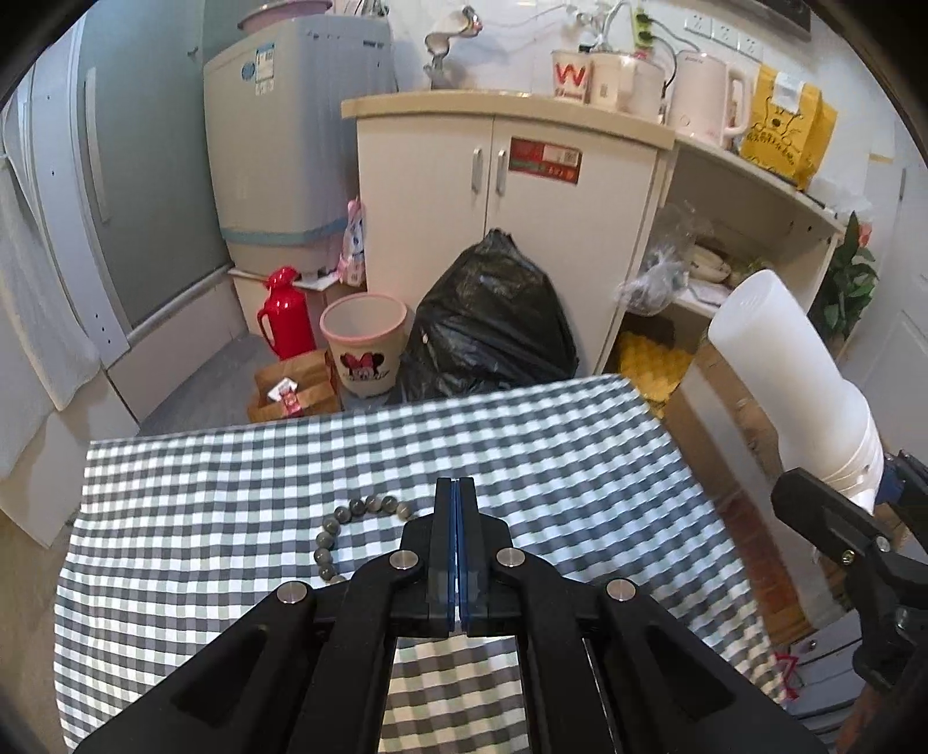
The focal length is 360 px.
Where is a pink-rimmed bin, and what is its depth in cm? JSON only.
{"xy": [372, 368], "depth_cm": 92.3}
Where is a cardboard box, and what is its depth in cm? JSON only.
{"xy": [311, 370], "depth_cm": 73.8}
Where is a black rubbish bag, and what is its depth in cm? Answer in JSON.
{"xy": [491, 328], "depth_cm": 74.2}
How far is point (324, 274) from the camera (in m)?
0.974
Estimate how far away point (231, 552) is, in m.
0.202
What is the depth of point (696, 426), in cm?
26.4
